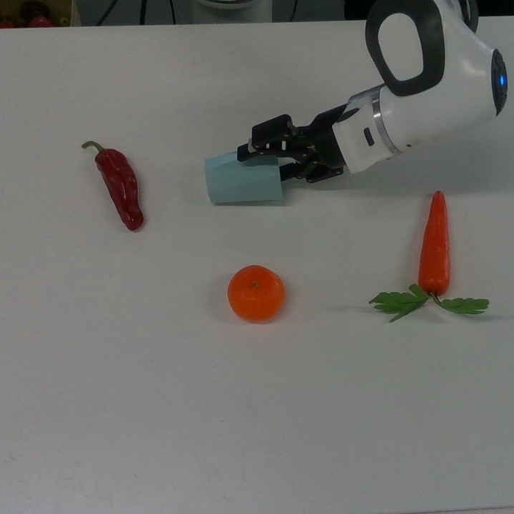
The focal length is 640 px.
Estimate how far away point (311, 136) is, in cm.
81.3
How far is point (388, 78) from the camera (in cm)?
72.1
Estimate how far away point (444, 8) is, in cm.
68.8
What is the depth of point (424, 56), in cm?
68.5
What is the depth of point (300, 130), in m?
0.83
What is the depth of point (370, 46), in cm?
72.6
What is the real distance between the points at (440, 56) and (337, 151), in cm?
17.3
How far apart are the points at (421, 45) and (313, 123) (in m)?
0.18
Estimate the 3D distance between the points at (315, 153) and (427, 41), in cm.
22.3
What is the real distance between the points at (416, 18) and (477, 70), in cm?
8.6
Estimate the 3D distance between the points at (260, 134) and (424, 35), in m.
0.25
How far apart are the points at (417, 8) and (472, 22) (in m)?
0.13
